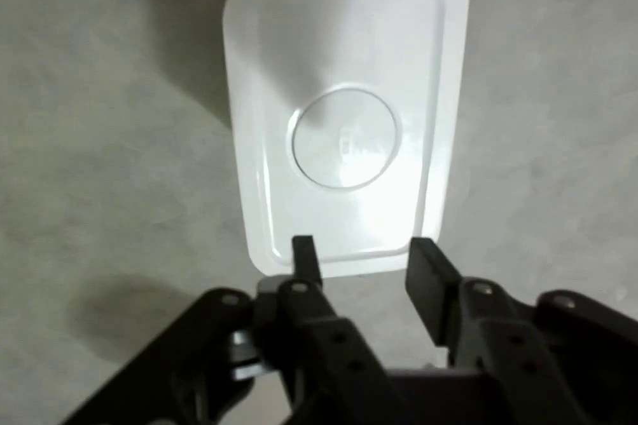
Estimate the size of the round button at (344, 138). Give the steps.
Real span ≈ 5.2 cm
Endpoints: (308, 178), (382, 99)
Span in the image = sqrt((382 - 308)^2 + (178 - 99)^2) = 108 px
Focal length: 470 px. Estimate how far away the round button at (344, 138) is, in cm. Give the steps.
Distance = focal length * real span / span in the image = 470 * 5.2 / 108 = 22.6 cm
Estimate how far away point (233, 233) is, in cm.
43.9
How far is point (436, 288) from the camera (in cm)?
14.4
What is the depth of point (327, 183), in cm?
23.8
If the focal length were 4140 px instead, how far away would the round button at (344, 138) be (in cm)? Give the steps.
Distance = focal length * real span / span in the image = 4140 * 5.2 / 108 = 199.3 cm
